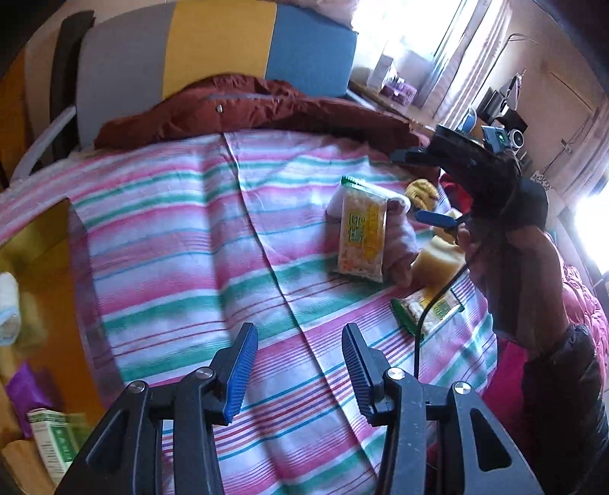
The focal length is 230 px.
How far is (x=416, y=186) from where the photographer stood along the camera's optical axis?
35.0 centimetres

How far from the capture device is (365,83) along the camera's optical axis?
97.7 cm

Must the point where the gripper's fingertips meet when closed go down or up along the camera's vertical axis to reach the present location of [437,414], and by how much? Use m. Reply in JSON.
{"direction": "down", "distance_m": 0.018}

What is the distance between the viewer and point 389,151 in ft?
1.477

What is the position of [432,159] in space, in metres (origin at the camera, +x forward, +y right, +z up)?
(0.175, 0.123, 0.098)

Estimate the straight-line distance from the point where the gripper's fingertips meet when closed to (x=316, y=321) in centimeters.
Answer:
7.7

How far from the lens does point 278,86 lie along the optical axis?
1.417ft

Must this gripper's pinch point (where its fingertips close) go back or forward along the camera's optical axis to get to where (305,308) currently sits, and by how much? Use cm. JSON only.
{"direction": "forward", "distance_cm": 7.8}

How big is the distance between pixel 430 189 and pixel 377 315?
260mm

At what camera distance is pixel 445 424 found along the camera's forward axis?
5.5 cm

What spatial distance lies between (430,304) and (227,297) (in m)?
0.213

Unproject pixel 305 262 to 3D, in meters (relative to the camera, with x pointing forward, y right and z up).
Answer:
(0.238, 0.007, 0.004)

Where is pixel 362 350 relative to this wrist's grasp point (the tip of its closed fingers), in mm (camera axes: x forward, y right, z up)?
(-38, 27, -1)

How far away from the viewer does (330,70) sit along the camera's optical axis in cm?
71.0

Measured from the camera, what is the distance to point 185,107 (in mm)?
255

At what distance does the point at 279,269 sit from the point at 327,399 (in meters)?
0.127

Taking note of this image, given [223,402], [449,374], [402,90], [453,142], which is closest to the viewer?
[223,402]

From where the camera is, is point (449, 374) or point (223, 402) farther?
point (449, 374)

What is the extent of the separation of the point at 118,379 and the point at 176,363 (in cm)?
5.7

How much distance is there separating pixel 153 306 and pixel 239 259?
9.2 cm

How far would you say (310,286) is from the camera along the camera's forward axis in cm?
22.4

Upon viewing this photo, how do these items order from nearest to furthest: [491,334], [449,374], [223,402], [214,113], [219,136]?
[223,402], [449,374], [491,334], [214,113], [219,136]

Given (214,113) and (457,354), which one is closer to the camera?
(457,354)

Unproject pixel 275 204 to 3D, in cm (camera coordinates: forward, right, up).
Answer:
(27.2, -2.9, 7.3)

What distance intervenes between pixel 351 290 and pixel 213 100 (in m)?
0.341

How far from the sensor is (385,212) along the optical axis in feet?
0.792

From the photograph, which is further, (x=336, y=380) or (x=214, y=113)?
(x=214, y=113)
